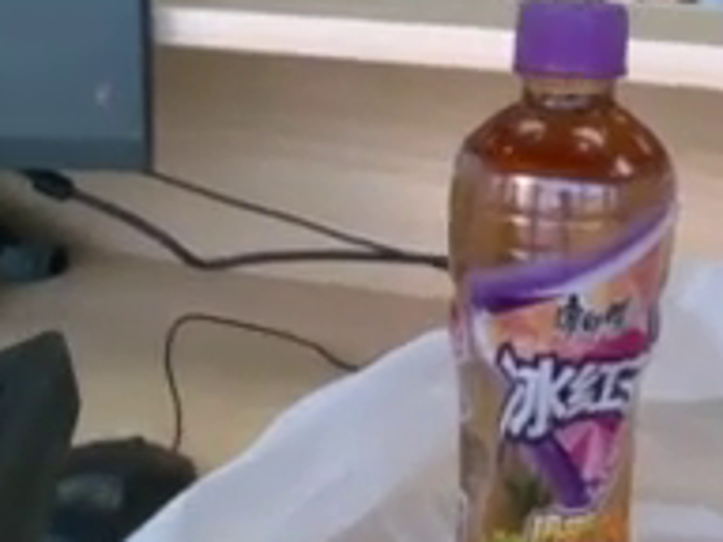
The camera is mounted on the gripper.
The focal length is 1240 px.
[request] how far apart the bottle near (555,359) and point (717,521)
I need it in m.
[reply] ~0.129 m
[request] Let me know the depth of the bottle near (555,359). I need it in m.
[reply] ~0.318 m
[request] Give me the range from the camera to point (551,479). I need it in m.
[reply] ~0.339 m
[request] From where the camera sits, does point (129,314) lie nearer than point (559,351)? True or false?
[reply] false
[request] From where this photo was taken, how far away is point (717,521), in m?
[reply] ~0.406 m
